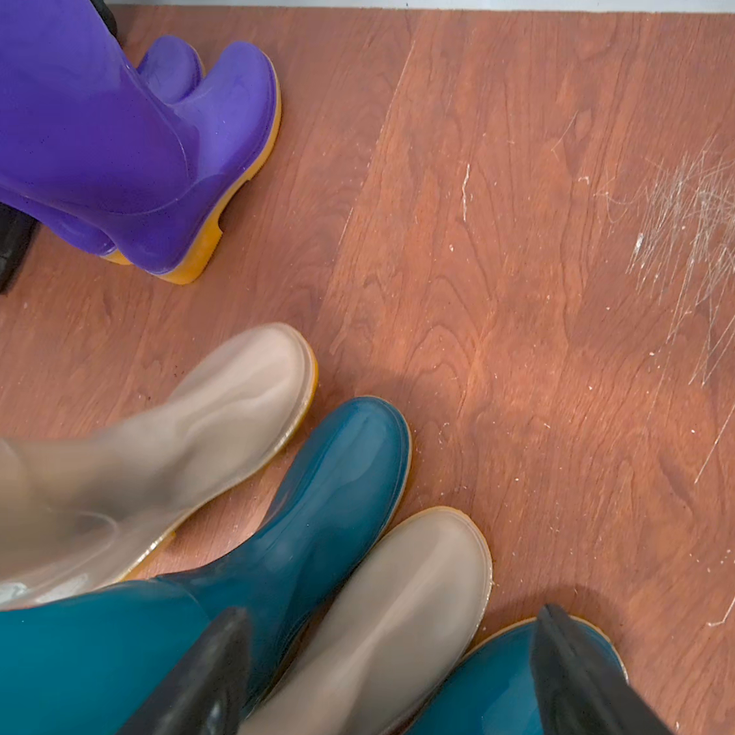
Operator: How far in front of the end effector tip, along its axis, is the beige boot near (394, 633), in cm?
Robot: Approximately 10.7 cm.
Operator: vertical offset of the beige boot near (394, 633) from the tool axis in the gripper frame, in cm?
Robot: 15.0 cm down.
